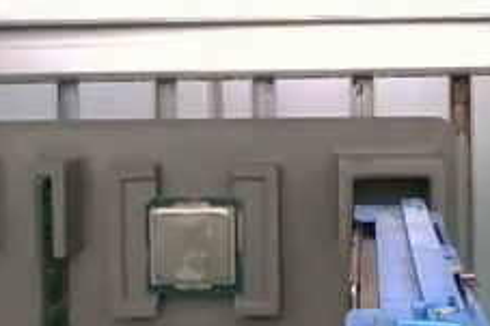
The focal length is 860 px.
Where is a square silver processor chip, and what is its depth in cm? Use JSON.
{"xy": [193, 234], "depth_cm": 32.6}
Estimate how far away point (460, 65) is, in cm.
34.8
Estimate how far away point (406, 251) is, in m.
0.202
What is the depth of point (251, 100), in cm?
34.5
